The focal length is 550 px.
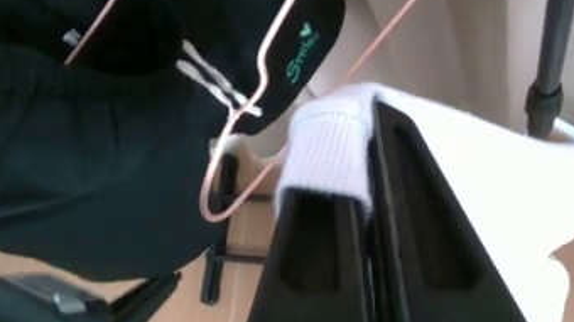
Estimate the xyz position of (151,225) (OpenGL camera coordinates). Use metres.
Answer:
(-0.160, -0.076, -0.661)

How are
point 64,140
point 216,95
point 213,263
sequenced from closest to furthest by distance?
point 64,140, point 216,95, point 213,263

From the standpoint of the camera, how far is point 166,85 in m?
0.534

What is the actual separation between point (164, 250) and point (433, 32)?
0.563 m

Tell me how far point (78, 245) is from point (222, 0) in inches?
12.23

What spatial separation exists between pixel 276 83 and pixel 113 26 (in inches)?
11.63

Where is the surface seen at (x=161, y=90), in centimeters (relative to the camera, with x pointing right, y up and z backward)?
(-12.0, 6.9, -53.3)

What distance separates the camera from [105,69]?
0.535 metres

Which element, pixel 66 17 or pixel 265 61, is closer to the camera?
pixel 66 17

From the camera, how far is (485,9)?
813mm

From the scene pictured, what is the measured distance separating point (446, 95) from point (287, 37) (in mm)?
526

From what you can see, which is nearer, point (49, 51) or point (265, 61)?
point (49, 51)

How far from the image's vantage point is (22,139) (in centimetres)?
47.1

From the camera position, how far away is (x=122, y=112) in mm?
508

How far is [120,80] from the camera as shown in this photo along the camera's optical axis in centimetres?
49.0

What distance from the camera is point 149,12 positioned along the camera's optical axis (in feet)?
1.783

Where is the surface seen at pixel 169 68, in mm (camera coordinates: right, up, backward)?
(-112, 90, -532)

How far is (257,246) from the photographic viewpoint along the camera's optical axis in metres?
1.455

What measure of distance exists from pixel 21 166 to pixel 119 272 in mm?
268

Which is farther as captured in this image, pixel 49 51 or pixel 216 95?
pixel 216 95

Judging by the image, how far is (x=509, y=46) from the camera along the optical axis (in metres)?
0.870

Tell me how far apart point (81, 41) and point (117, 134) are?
9.2 centimetres

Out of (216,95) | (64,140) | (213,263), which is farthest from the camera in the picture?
(213,263)
